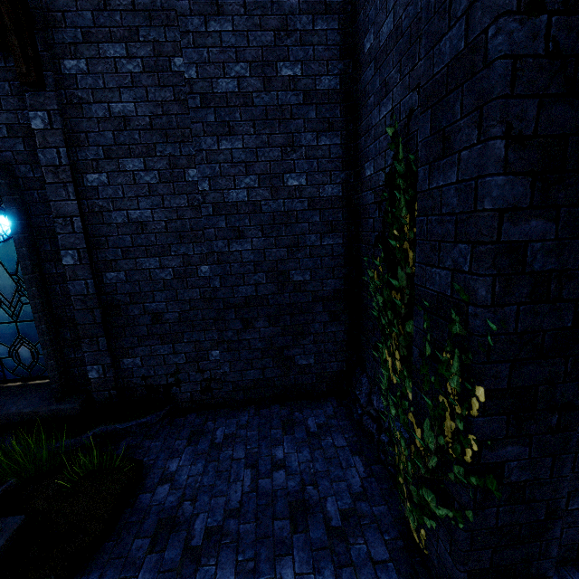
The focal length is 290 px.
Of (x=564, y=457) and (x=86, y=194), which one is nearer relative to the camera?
(x=564, y=457)

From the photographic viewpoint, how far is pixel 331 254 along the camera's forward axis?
193 inches

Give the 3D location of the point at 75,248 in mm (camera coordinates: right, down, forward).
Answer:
(-3317, -638, 4488)

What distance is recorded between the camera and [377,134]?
3691 mm

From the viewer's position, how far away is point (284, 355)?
522 centimetres

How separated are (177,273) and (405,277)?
3528 mm

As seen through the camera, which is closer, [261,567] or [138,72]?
[261,567]

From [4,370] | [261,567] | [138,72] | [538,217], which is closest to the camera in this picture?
[538,217]

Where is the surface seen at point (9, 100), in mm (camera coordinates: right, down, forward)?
(-3944, -2657, 4078)

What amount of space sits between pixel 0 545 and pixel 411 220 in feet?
16.0

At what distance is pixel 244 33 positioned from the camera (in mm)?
4152

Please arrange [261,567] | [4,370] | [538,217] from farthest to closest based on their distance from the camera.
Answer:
[4,370] > [261,567] > [538,217]

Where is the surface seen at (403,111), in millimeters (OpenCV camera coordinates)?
(1182, -1851, 3014)

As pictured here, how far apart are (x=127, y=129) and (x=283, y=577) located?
5.78 m

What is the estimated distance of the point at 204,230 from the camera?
466cm

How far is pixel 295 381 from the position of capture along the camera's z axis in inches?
210

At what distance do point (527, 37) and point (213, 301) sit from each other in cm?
451

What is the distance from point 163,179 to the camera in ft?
14.6

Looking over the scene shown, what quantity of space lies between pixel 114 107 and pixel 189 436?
512cm

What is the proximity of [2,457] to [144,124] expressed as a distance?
4.88m

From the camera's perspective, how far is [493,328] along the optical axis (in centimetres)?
158

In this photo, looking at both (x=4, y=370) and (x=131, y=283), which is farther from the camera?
(x=4, y=370)

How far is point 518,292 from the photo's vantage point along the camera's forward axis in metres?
1.73
